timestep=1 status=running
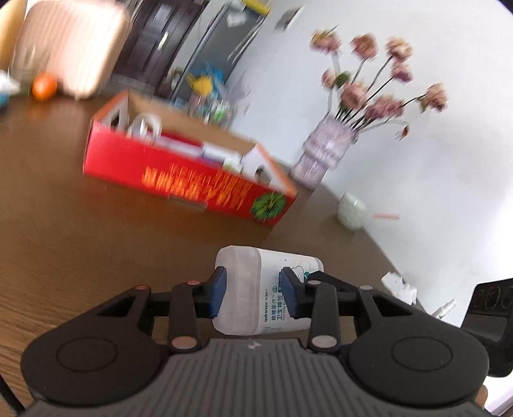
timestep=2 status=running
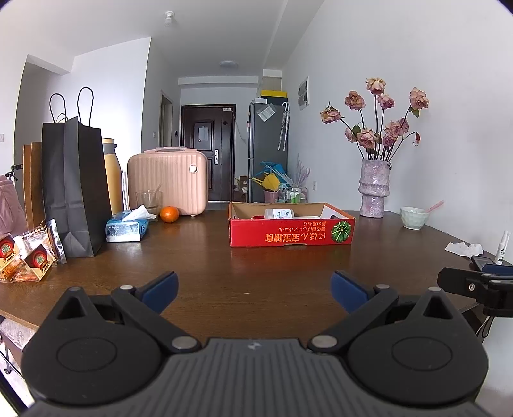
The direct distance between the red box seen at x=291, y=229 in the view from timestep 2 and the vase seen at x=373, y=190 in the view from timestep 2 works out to 20.4 inches.
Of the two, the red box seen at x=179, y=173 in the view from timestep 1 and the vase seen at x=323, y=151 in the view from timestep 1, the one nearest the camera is the red box.
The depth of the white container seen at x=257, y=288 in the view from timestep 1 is 5.6 inches.
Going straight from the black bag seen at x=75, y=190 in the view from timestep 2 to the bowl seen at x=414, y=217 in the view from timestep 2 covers 40.3 inches.
